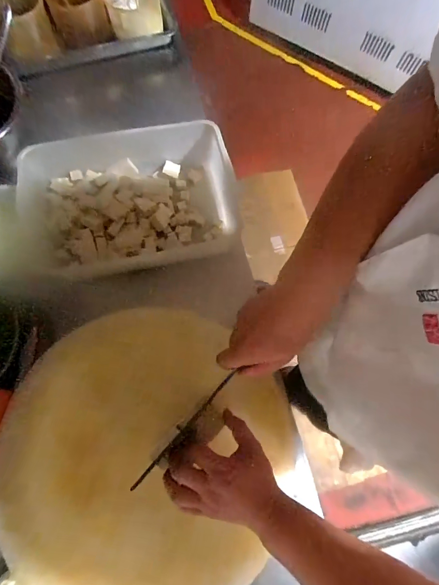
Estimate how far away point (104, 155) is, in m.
0.58
